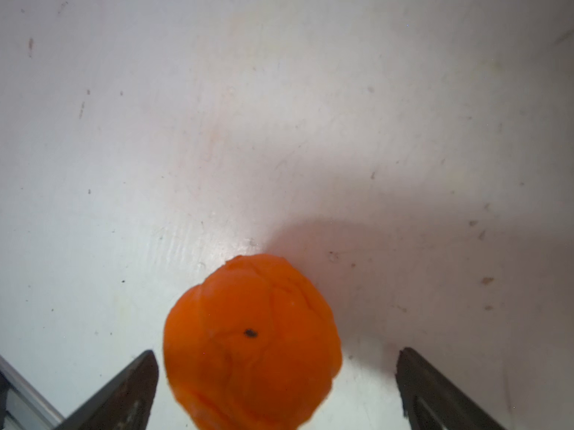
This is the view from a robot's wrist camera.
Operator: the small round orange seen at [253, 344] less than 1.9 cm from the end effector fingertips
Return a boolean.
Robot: False
